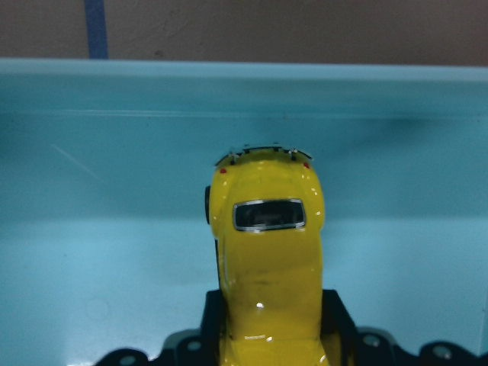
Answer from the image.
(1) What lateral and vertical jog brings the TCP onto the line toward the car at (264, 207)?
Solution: 4 millimeters left, 51 millimeters up
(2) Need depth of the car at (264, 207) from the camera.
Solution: 135 millimeters
